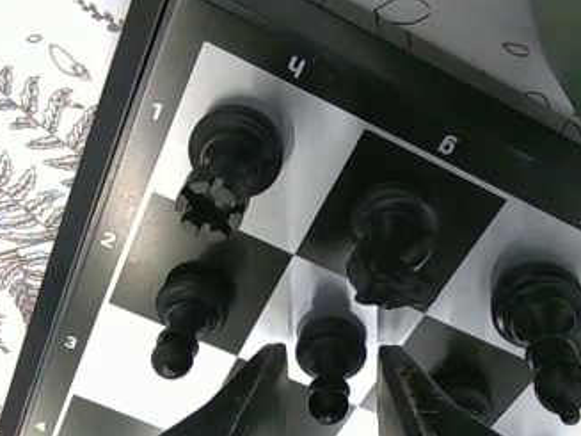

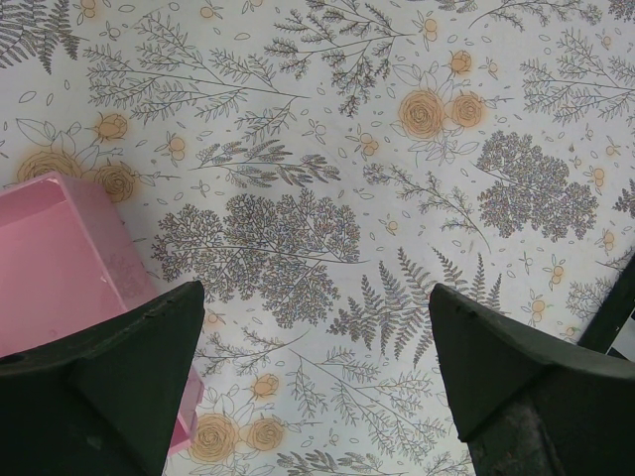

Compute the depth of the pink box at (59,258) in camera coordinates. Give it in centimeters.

Around 26.5 centimetres

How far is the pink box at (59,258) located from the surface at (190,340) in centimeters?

Around 18.6 centimetres

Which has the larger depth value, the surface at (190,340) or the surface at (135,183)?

The surface at (135,183)

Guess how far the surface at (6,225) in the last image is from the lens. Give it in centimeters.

Around 25.8 centimetres

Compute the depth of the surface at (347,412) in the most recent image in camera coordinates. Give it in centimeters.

Around 31.3 centimetres

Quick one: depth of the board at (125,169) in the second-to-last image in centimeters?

Around 14.1 centimetres

